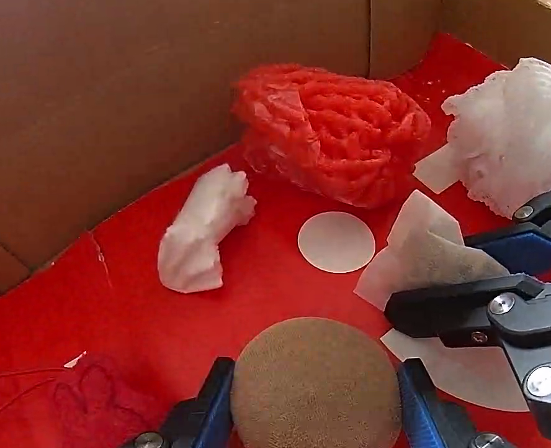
closer to camera: the cardboard box at pixel x=133, y=61 or the round brown sponge at pixel x=316, y=409?
Answer: the round brown sponge
Need the farther of point x=182, y=445 and point x=544, y=120 from the camera.
Answer: point x=544, y=120
How much farther from the camera is point x=46, y=374 than point x=131, y=412?
Answer: 32 millimeters
How far would I have to move to get from the round brown sponge at pixel x=316, y=409 to point x=182, y=445 in a straight line?
Answer: 42 millimeters
i need the depth for the gauze at pixel x=434, y=253
Answer: 110 millimeters
From the camera's point of view, how much farther is point x=242, y=73 than point x=213, y=282?
Answer: 26 millimeters
Based on this photo, what's the distance between point x=213, y=282 and point x=544, y=120?
Answer: 138 millimeters
I'd like the distance from the camera to point x=405, y=258.
Answer: 118 millimeters
